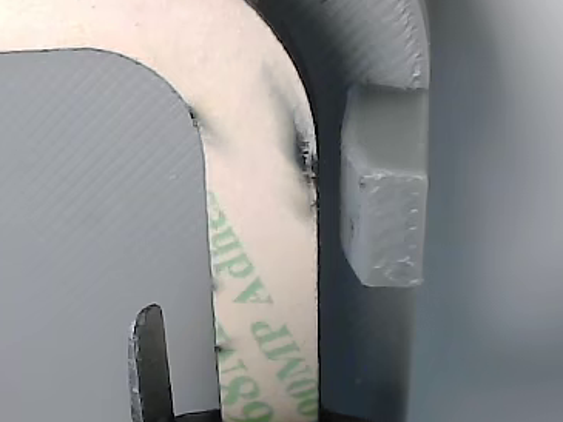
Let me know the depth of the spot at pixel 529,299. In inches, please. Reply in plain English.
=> From where the picture was taken, the spot at pixel 529,299 is about 7.1 inches away.
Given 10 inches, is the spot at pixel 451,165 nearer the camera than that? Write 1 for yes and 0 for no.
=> 1
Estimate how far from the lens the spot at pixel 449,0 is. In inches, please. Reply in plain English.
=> In this image, the depth of the spot at pixel 449,0 is roughly 6.2 inches.
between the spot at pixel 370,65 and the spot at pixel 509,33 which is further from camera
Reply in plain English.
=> Out of the spot at pixel 370,65 and the spot at pixel 509,33, the one further from the camera is the spot at pixel 509,33.
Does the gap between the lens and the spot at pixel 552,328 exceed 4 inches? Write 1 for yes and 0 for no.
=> 1
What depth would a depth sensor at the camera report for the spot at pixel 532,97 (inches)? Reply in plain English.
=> The spot at pixel 532,97 lies at roughly 6.4 inches from the camera.
